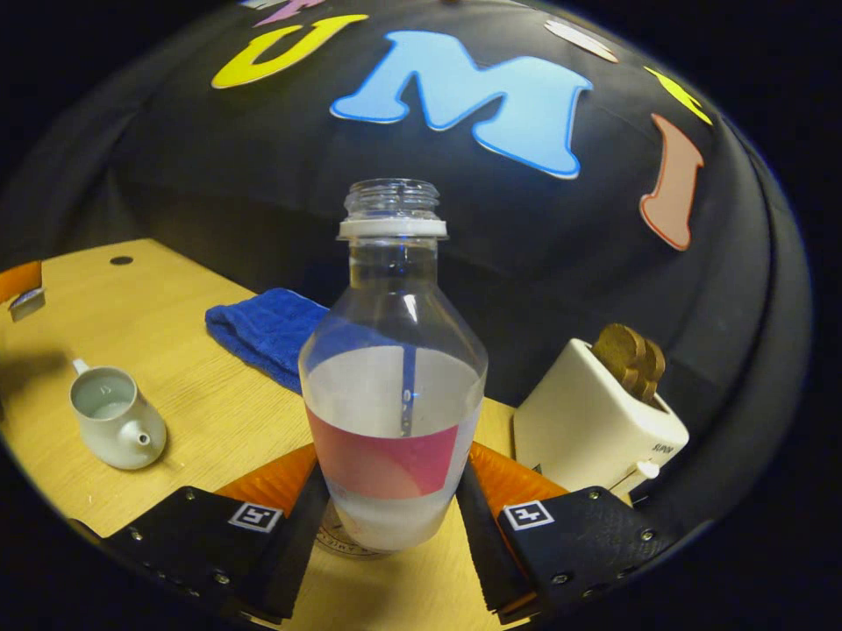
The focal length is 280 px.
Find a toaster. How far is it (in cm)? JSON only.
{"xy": [600, 420], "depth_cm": 16.7}
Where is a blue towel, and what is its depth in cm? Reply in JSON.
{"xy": [265, 329], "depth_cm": 31.2}
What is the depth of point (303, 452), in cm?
12.3
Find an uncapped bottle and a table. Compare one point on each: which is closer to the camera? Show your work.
Uncapped bottle: at (392, 385), depth ≈ 7.6 cm
Table: at (178, 350), depth ≈ 25.7 cm
Comparison: 7.6 < 25.7
Closer to the camera: uncapped bottle
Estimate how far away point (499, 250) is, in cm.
32.6
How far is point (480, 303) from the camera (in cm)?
36.1
